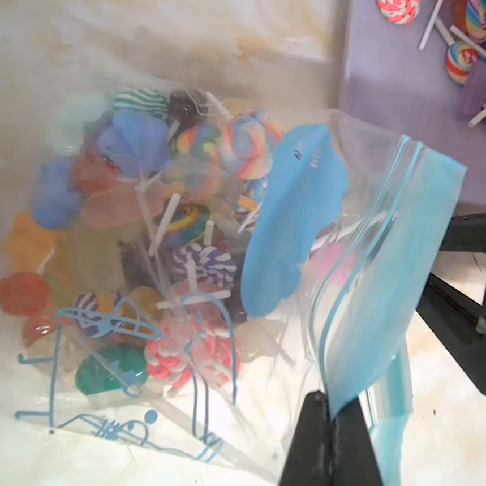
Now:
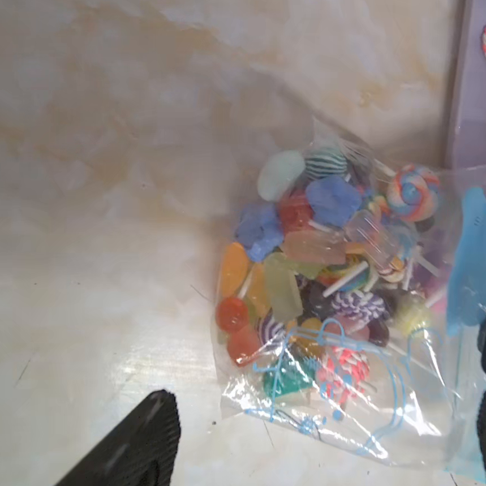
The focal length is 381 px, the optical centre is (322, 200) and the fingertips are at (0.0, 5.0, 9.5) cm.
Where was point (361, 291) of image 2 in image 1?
[199, 244]
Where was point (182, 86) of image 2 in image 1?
[8, 22]
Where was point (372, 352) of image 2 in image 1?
[228, 327]
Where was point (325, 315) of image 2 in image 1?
[162, 281]
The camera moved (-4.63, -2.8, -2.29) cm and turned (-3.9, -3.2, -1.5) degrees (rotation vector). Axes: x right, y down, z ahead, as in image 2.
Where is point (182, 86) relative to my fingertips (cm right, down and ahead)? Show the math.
Match in image 1: (8, 22)
Lens distortion: small
Without the rotation = (8, 22) rotated by (3.9, 3.2, 1.5) degrees = (37, -10)
Parallax in x = 37 - 182 = -145 px
Pixels from centre = 37 - 322 = -285 px
Depth = (focal length * move right - pixels from centre * move ahead) / parallax = (381 * (-4.63) - (-285) * (-2.29)) / (-145) = (-1764.03 - 652.65) / (-145) = -2416.68 / (-145) = 16.7 cm
Right of the camera ~ -6.1 cm
Down from the camera ~ -4.7 cm
Offset = (right, down, depth) - fingertips = (-6.1, -4.7, 16.7) - (0.0, 5.0, 9.5) = (-6.1, -9.7, 7.2) cm
Between the fingers? no
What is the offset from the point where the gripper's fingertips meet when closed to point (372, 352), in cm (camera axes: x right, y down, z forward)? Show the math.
Match in image 1: (228, 327)
Lens distortion: small
Without the rotation = (228, 327) rotated by (3.9, 3.2, 1.5) degrees = (249, 295)
Parallax in x = 249 - 372 = -123 px
Pixels from centre = 249 - 322 = -73 px
Depth = (focal length * move right - pixels from centre * move ahead) / parallax = (381 * (-4.63) - (-73) * (-2.29)) / (-123) = (-1764.03 - 167.17) / (-123) = -1931.2 / (-123) = 15.7 cm
Right of the camera ~ 2.1 cm
Down from the camera ~ 5.9 cm
Offset = (right, down, depth) - fingertips = (2.1, 5.9, 15.7) - (0.0, 5.0, 9.5) = (2.1, 0.9, 6.2) cm
Between the fingers? no
